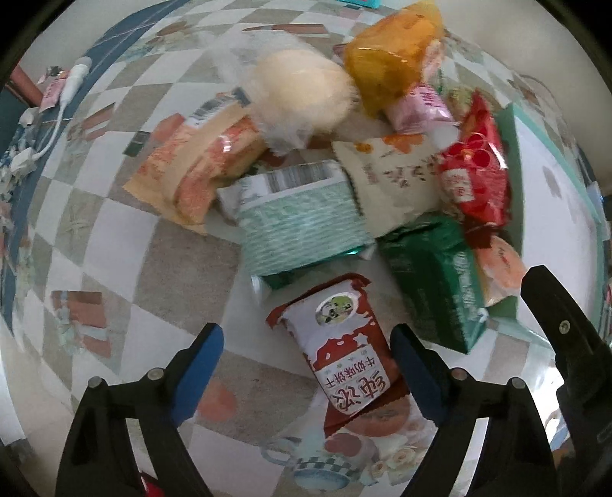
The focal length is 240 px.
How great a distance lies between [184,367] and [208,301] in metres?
0.09

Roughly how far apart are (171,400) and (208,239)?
126mm

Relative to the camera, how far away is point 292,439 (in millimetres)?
151

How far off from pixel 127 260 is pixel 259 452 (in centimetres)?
19.9

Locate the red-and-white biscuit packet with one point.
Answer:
(340, 344)

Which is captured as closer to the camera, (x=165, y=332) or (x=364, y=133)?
(x=165, y=332)

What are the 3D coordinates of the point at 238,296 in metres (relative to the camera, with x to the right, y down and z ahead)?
(-0.048, 0.024, 0.162)

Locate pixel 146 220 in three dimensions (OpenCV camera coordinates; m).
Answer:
(-0.135, -0.036, 0.165)

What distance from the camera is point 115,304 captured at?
6.14 inches

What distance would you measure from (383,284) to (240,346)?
113 millimetres

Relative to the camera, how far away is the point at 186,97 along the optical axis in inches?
7.03

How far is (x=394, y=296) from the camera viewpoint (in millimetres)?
166

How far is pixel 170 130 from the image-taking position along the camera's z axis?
6.81 inches

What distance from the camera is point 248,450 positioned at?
0.482 ft

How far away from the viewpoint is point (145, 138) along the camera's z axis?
6.79 inches

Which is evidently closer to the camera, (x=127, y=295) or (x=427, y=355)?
(x=427, y=355)

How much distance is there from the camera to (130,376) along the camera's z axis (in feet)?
0.49

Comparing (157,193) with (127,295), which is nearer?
(157,193)
